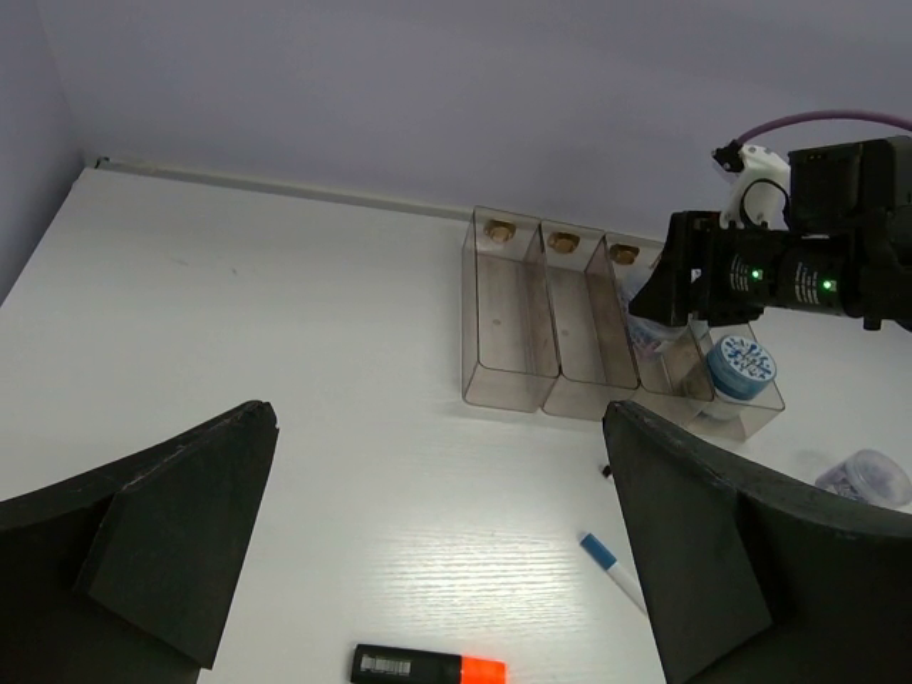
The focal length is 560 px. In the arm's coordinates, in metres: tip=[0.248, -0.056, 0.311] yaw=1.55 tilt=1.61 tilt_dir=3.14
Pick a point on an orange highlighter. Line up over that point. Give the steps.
Orange highlighter: at (375, 663)
Where the gripper would land: (352, 664)
Error right in the image ≈ 0.014 m
Error up in the image ≈ 0.001 m
Image right, in the arm's axes = (cos(yaw), sin(yaw)) = (cos(1.55), sin(1.55)) = (0.021, 1.000)
Image up, in the arm's axes = (-sin(yaw), cos(yaw)) = (-1.000, 0.021)
Move = error right × image right + error up × image up = 0.014 × (0.021, 1.000) + 0.001 × (-1.000, 0.021) = (-0.001, 0.014) m
Target = tip + move = (0.248, -0.056) + (-0.001, 0.014) = (0.247, -0.042) m
Distance to move = √((-0.001)² + 0.014²) = 0.014 m
Lined up already (within 0.02 m)? 0.014 < 0.02, so yes
